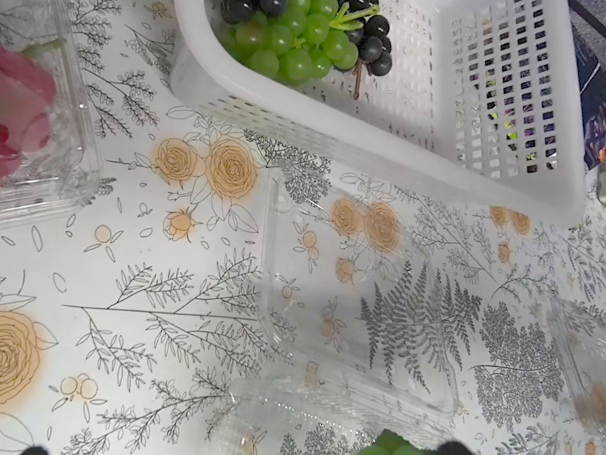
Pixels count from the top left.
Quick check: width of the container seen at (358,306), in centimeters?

13.3 centimetres

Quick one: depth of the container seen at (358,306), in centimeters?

35.8 centimetres

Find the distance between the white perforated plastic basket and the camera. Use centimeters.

43.2 centimetres

